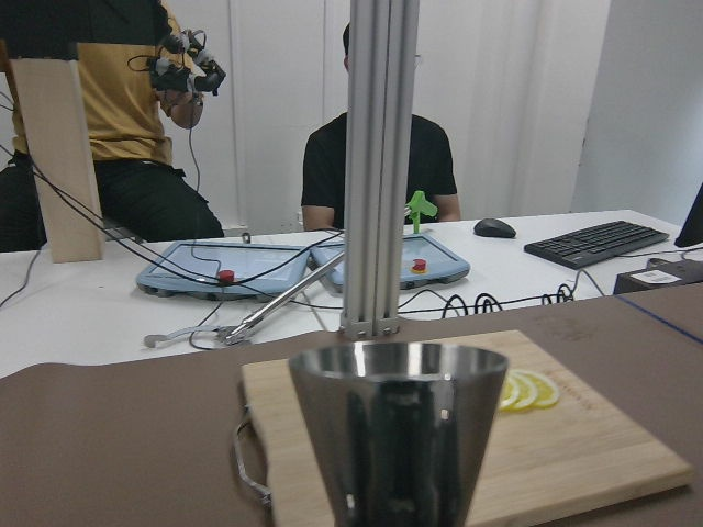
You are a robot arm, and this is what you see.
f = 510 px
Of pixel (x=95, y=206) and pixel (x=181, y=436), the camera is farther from pixel (x=95, y=206).
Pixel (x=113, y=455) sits 41.9 centimetres from the camera.
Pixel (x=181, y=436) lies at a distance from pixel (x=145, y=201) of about 103.4 centimetres.
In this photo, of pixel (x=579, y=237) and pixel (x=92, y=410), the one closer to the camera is pixel (x=92, y=410).
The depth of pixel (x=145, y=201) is 134.2 centimetres.
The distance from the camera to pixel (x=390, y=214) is 55.6 centimetres.
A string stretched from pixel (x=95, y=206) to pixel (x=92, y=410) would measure 70.8 centimetres.
